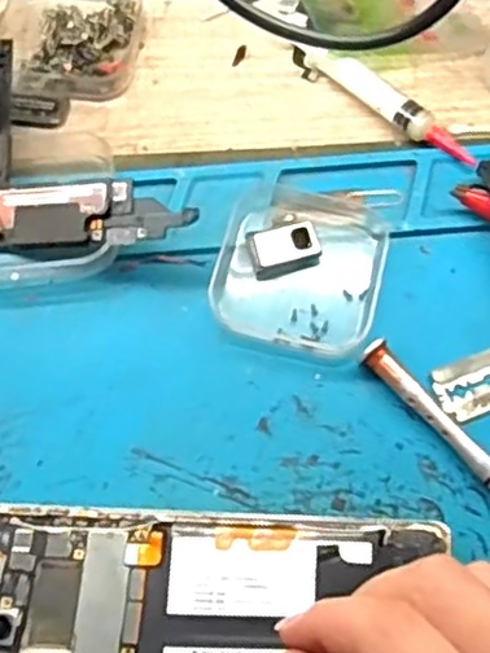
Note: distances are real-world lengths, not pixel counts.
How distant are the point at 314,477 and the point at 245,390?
41mm

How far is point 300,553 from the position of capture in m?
0.279

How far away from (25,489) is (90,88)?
0.605 feet

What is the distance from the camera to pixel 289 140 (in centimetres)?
36.2

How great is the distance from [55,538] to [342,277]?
14.2 cm

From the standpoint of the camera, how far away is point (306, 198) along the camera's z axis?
0.344m

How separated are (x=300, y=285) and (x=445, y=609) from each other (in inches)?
5.54

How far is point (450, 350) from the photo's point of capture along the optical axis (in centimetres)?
31.5

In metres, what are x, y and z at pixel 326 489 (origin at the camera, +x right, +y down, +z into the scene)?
(0.029, 0.057, 0.296)

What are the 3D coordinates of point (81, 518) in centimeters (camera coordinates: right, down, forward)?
(-5.5, 6.4, 28.8)

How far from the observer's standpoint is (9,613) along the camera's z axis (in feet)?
0.904

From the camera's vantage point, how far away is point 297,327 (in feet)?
1.051

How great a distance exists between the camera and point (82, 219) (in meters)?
0.318

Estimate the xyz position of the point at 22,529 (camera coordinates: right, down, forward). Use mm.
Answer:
(-74, 67, 287)

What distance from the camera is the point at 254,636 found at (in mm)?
269

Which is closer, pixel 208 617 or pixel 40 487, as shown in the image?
pixel 208 617

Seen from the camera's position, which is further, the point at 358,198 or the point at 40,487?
the point at 358,198

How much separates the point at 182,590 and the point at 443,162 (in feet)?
0.665

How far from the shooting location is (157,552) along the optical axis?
0.281 meters

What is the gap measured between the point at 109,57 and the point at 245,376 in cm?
17.2

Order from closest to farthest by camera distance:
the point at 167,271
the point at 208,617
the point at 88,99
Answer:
the point at 208,617 < the point at 167,271 < the point at 88,99

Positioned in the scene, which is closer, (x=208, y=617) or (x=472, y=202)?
(x=208, y=617)

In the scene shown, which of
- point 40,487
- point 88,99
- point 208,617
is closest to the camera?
point 208,617
